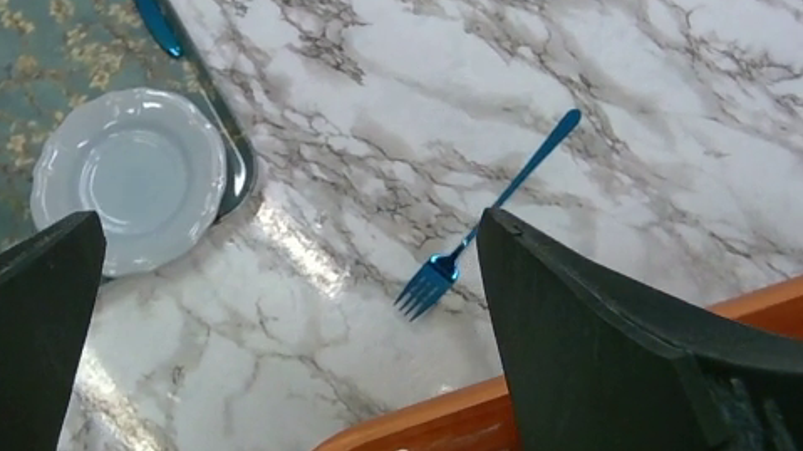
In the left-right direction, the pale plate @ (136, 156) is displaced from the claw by 13.0 cm to the left.
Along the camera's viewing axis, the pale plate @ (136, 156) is 51.2 cm out.
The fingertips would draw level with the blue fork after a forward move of 14.9 cm.
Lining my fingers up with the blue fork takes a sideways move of 9.6 cm to the right.
